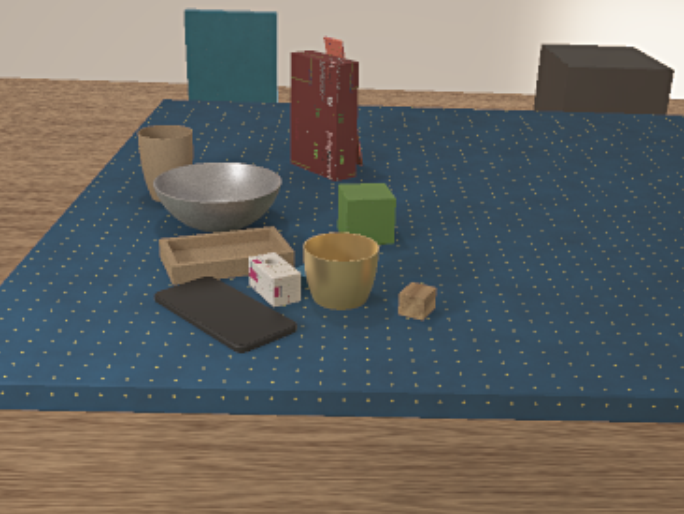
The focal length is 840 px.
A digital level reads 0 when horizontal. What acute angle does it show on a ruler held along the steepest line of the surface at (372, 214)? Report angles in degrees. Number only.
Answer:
90
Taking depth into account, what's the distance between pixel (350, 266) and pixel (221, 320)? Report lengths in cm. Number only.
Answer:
14
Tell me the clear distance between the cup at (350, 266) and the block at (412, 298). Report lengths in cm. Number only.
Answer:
3
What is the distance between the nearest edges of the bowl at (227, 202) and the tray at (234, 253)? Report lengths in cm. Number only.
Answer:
2
